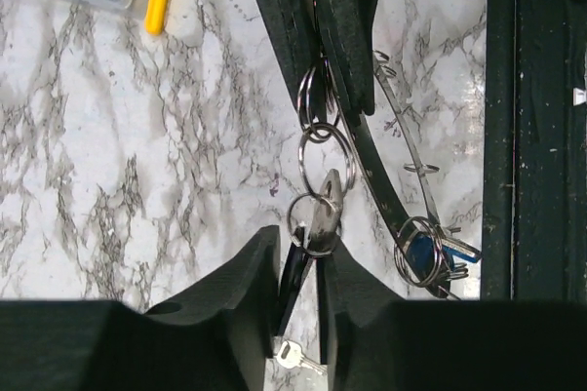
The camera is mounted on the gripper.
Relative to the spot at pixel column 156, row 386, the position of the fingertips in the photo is higher.
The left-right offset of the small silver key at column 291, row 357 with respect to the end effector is 2 centimeters left.
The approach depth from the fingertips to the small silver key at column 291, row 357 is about 4 centimeters.
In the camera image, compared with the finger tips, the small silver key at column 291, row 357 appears lower.
